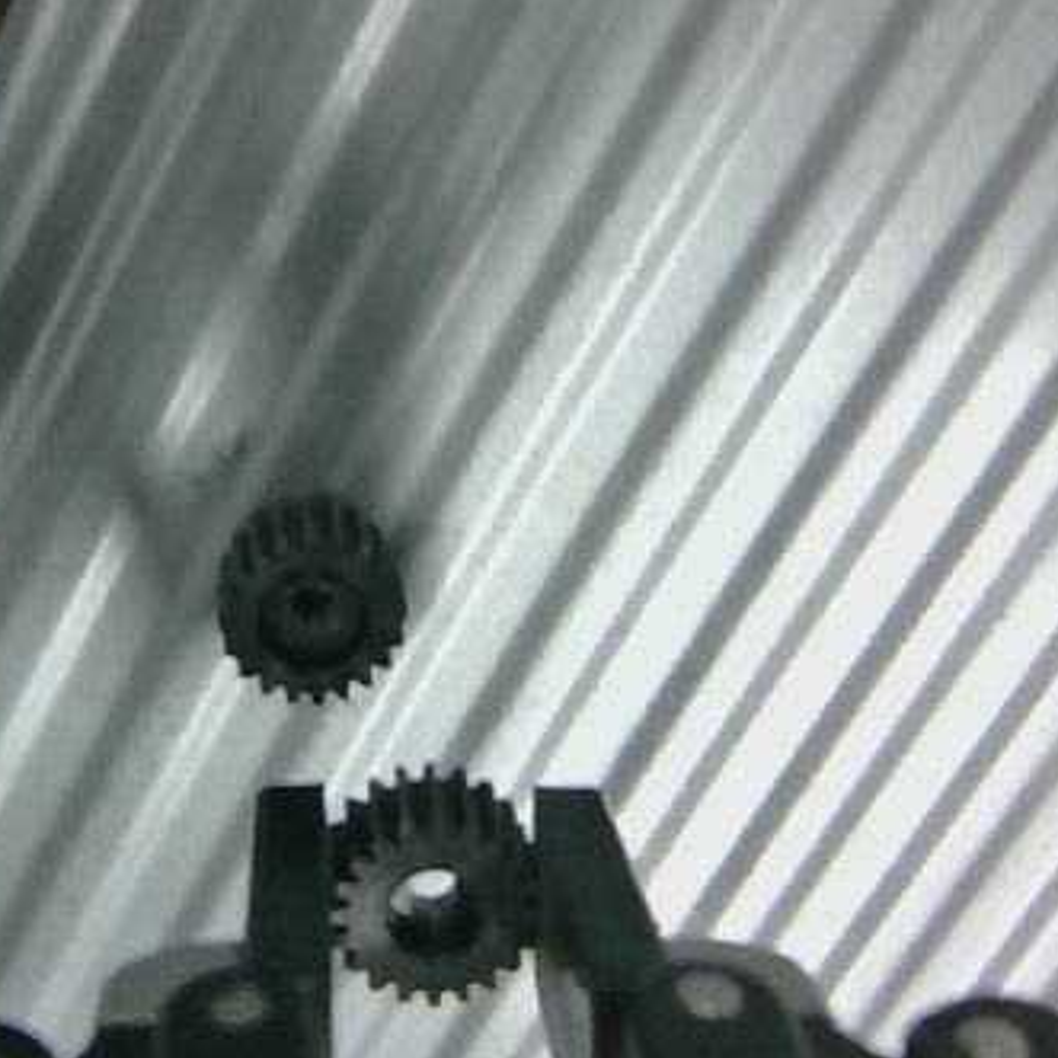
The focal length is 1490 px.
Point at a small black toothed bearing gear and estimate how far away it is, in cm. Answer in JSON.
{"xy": [308, 589], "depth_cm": 16.9}
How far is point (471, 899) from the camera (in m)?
0.145
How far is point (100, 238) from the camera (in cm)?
16.6
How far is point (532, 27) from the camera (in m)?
0.162
